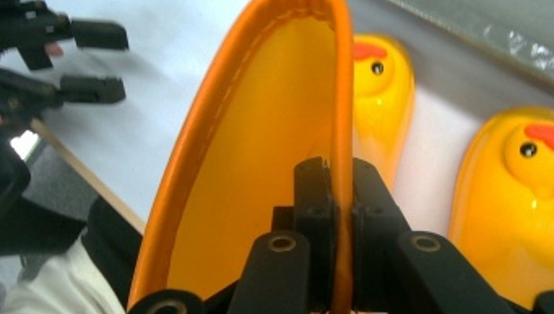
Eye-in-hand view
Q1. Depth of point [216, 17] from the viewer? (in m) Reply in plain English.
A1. The camera depth at point [216, 17] is 0.326 metres.

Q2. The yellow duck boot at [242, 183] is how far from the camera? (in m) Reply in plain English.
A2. In this image, the depth of the yellow duck boot at [242, 183] is roughly 0.178 metres.

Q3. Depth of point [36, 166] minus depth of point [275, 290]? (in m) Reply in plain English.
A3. Seen from the camera, point [36, 166] lies further off than point [275, 290] by about 1.091 metres.

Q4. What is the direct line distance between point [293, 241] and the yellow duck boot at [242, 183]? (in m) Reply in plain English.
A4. A string stretched from point [293, 241] to the yellow duck boot at [242, 183] would measure 0.107 metres.

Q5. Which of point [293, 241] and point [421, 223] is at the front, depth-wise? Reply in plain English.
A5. Of the two, point [293, 241] and point [421, 223], the one nearest the camera is point [293, 241].

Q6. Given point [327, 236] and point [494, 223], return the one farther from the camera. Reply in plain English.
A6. Of point [327, 236] and point [494, 223], the more distant from the viewpoint is point [494, 223].

